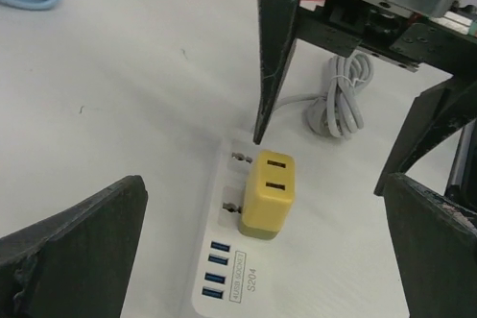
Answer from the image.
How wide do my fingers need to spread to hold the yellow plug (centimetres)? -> 3.2
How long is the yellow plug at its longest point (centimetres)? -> 5.7
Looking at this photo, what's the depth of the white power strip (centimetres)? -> 24.1
